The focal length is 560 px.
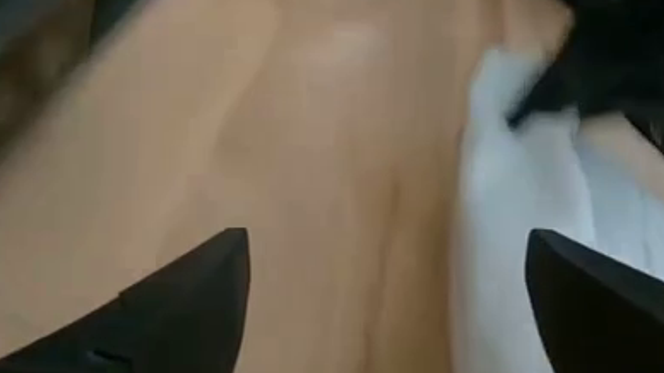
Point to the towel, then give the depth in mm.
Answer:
(512, 230), 234 mm

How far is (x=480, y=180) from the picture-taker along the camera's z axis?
0.795 ft

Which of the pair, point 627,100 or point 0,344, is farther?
point 627,100

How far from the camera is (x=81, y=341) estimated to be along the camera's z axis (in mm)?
63

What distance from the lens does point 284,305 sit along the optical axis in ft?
0.52

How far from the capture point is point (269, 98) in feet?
0.66

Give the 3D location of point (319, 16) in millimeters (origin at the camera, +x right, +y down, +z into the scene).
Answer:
(-6, -78, 251)

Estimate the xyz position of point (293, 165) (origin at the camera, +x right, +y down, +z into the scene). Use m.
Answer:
(-0.013, -0.008, 0.189)

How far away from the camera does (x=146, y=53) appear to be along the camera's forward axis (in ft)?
0.59

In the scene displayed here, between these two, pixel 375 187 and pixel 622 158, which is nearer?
pixel 375 187

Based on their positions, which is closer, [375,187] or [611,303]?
[611,303]

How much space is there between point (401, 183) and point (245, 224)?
0.07 metres

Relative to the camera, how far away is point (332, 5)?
10.37 inches

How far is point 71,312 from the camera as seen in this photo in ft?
0.41

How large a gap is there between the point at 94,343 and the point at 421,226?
0.16m

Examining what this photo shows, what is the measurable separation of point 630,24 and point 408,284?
18.0cm

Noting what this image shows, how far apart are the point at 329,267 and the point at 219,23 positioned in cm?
10.3

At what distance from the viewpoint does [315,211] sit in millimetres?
184
